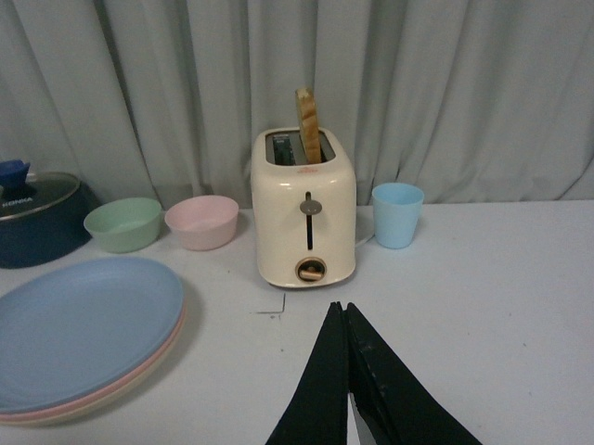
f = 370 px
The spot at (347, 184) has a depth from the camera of 43 centimetres.
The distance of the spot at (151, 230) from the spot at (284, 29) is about 37 centimetres.
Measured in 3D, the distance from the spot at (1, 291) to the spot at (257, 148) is 42 centimetres.
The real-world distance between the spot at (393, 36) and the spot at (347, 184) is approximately 26 centimetres.
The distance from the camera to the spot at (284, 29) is 52 centimetres.
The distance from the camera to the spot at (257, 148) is 52 centimetres.
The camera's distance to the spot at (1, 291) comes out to 52 centimetres.
